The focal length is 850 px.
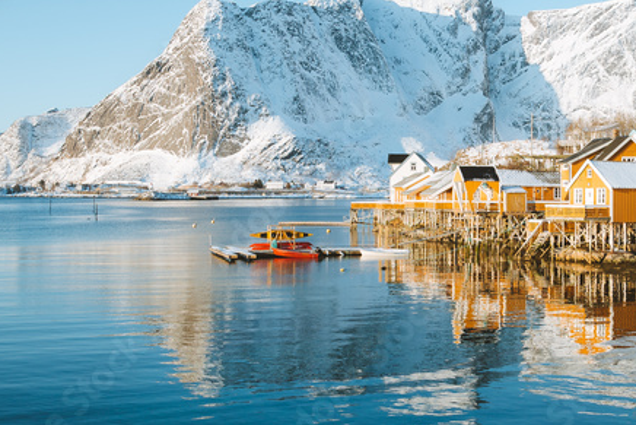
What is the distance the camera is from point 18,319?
120 ft

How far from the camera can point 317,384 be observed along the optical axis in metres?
23.0

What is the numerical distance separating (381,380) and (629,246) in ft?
110

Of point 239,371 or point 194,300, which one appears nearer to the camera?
point 239,371

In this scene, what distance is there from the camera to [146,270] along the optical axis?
57.9m

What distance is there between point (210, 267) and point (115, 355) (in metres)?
32.5

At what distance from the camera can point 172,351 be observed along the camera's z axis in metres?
28.5

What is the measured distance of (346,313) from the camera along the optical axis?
37.0m

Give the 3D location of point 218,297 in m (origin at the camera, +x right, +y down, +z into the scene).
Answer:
(-4.81, 4.19, 43.64)

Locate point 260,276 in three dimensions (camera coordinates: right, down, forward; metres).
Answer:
(-3.42, 3.98, 54.17)

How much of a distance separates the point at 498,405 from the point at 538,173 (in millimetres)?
60129

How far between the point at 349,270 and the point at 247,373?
105 feet

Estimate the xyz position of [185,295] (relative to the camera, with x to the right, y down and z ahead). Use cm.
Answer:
(-645, 415, 4423)

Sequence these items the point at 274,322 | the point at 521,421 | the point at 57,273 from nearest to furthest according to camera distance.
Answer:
1. the point at 521,421
2. the point at 274,322
3. the point at 57,273

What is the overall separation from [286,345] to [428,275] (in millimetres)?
24057

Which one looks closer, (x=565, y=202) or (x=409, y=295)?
(x=409, y=295)

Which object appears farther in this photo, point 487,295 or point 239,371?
point 487,295

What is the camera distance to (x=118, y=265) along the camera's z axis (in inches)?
2452

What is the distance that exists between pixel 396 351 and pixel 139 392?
342 inches

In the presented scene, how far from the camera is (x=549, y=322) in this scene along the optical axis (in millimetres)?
32822

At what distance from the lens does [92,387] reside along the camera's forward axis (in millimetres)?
23312

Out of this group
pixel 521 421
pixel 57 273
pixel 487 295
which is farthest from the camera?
pixel 57 273

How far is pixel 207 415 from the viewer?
20129mm
